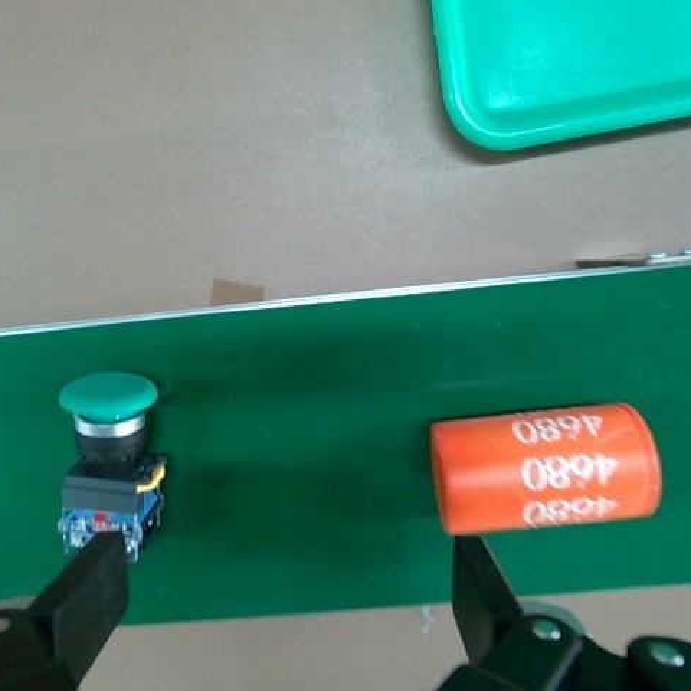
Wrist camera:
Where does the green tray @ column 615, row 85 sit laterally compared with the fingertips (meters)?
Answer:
right by 0.159 m
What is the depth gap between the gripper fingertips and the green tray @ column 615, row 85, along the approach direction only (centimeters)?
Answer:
14.2 cm
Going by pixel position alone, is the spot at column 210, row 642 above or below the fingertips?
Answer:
below
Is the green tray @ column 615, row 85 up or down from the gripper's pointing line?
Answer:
up
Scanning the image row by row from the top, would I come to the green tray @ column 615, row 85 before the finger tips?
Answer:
yes
